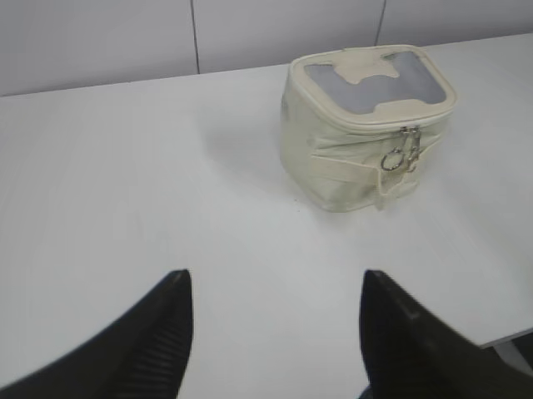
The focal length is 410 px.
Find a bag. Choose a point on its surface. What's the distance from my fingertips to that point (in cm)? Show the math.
Where the fingertips would meet: pixel (275, 306), depth ≈ 12.0 cm
Bag: pixel (366, 125), depth ≈ 39.7 cm
Ahead = object depth - fingertip depth = 39.7 - 12.0 = 27.7 cm
Right of the fingertips ≈ 9.4 cm
Down from the fingertips ≈ -9.4 cm
Straight-line distance = sqrt(ahead^2 + right^2 + down^2) = sqrt(27.7^2 + 9.4^2 + (-9.4)^2) = 30.7 cm
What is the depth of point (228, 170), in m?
0.545
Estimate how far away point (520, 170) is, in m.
0.557
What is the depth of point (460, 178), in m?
0.544
